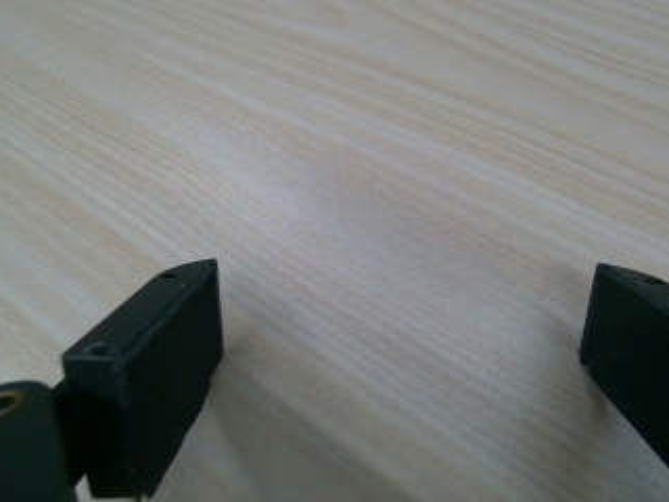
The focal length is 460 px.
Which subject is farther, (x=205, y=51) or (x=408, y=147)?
(x=205, y=51)

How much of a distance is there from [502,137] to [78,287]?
122 mm

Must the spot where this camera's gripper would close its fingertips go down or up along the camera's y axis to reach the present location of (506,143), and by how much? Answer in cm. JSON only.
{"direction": "up", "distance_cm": 3.8}

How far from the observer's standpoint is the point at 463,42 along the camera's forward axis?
152mm

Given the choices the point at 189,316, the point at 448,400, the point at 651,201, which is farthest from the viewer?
the point at 651,201

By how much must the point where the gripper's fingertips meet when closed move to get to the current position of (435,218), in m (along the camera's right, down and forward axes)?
(0.013, -0.015, 0.008)

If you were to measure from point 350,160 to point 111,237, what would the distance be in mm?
67

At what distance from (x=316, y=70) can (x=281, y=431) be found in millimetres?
110

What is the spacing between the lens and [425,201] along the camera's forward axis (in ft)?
0.400

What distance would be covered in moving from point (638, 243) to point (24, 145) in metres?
0.174

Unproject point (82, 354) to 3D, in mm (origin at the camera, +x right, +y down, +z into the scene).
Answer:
(-32, 13, 59)

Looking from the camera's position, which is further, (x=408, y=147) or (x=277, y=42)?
(x=277, y=42)

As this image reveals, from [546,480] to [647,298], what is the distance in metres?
0.044

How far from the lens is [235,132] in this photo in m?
0.136

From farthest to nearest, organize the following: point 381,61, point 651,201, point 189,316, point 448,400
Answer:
point 381,61
point 651,201
point 448,400
point 189,316

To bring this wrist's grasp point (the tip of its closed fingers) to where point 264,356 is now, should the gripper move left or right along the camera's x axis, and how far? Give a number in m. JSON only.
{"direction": "left", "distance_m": 0.030}

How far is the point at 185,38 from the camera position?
0.517 ft

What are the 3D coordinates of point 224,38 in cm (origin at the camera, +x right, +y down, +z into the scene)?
(-3.7, -7.3, 15.7)

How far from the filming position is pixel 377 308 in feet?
0.356

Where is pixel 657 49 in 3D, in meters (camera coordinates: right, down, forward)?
(0.109, -0.068, 0.147)

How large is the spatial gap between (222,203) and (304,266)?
0.098 ft

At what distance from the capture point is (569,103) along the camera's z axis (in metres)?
0.137

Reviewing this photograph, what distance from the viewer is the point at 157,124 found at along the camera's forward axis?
13.9 centimetres

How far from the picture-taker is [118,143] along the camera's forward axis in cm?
13.6

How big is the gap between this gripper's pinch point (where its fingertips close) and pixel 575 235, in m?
0.050

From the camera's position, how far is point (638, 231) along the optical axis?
11.5cm

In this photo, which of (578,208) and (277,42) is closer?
(578,208)
